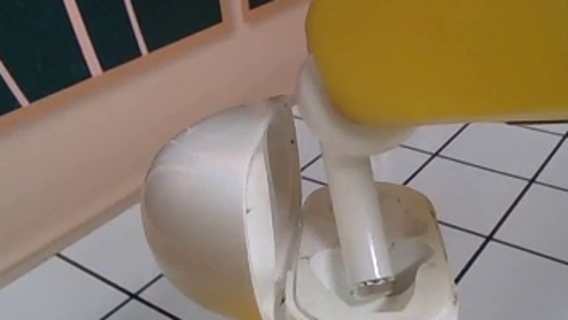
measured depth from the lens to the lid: 68 millimeters
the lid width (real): 19 millimeters
